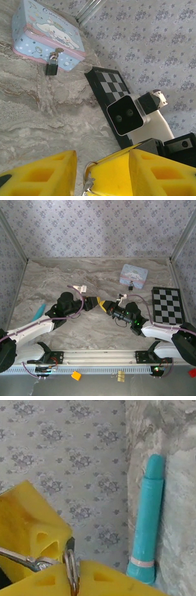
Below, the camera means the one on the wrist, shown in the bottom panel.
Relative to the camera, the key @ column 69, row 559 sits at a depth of 94 millimetres.
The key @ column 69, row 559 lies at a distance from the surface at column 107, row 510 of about 600 millimetres.
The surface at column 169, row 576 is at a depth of 489 millimetres.
